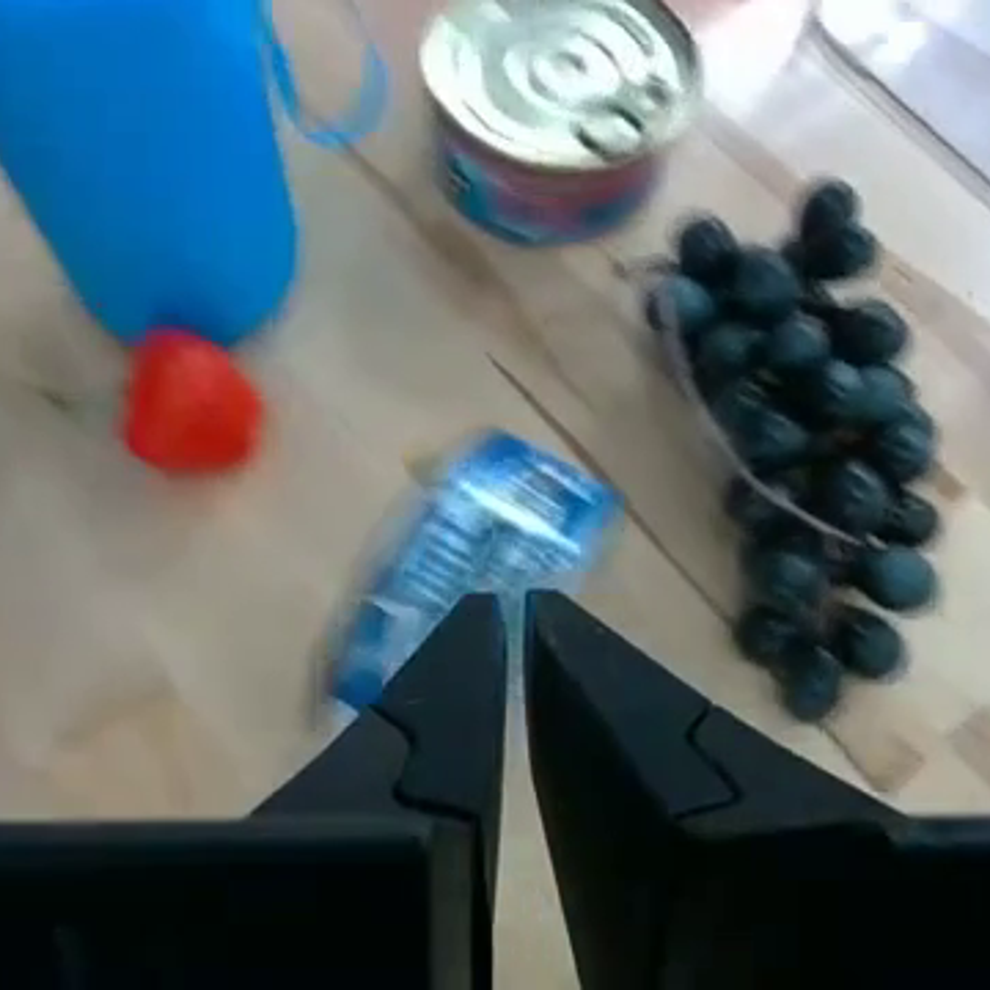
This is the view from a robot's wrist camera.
Q: Sliding the camera sideways to get the red berry out of the shot quickest, which way should it move, left or right?
A: Right
Q: To slide the red berry to the nearest side edge of the photo, which way should it move, left or right?
A: Left
